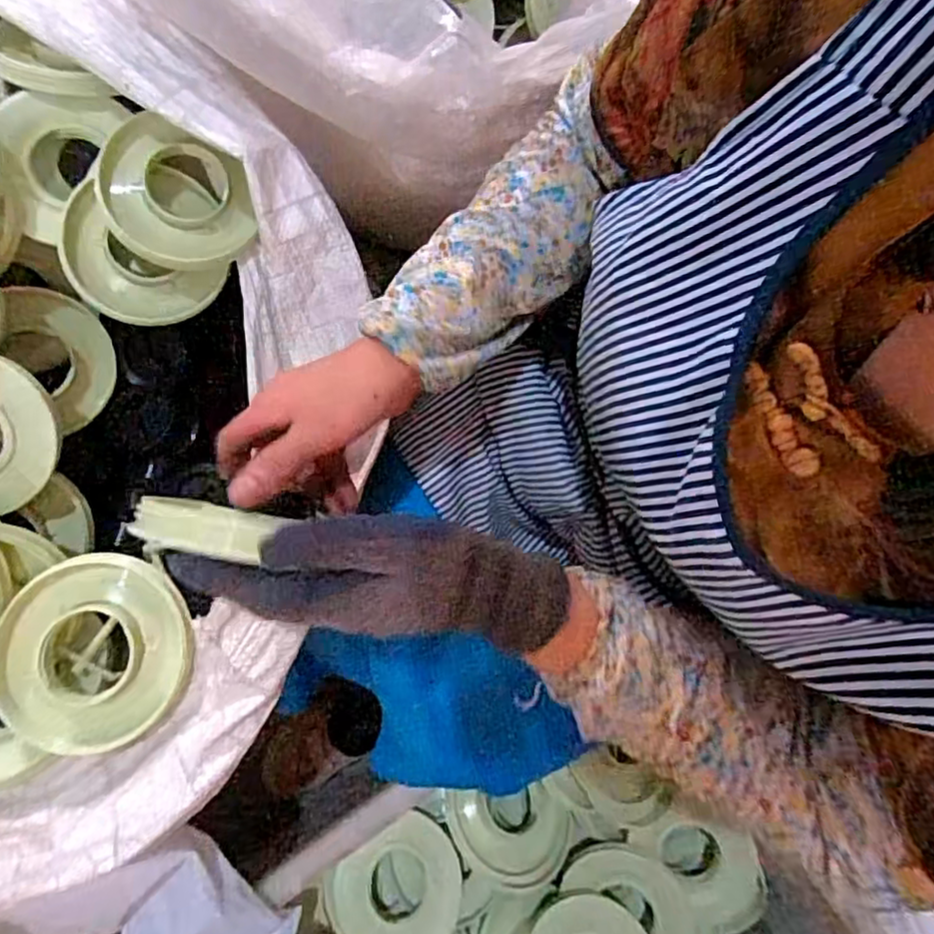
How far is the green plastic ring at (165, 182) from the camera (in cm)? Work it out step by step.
Edge pixels: (95, 193), (250, 194)
Real span: about 12.7 cm
Span in pixels = sqrt((250 - 95)^2 + (194 - 193)^2) = 155 px
Focal length: about 630 px
Depth = focal length * real span / span in pixels = 630 * 12.7 / 155 = 51.6 cm
